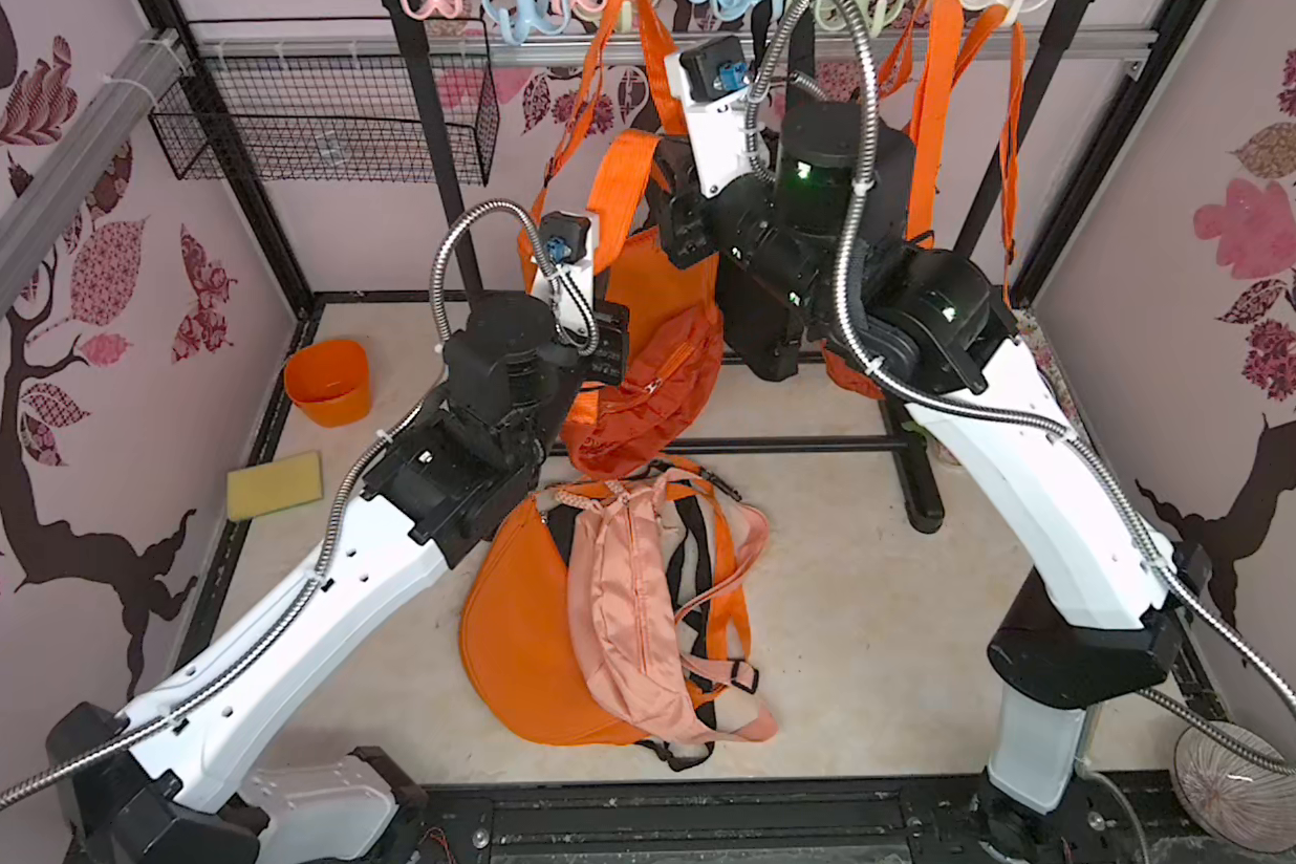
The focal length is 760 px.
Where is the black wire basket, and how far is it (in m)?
(428, 117), 0.716 m
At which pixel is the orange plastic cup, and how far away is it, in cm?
(320, 374), 112.6 cm
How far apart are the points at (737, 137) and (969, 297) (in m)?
0.17
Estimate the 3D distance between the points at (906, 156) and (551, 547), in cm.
67.4
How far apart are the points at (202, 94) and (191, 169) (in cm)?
12.1
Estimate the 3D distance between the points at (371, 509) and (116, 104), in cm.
60.5
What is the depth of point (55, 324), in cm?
74.3
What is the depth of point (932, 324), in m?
0.41
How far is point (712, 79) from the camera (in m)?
0.45
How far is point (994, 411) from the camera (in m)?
0.41
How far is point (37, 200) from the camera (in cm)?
69.5
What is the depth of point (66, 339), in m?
0.77
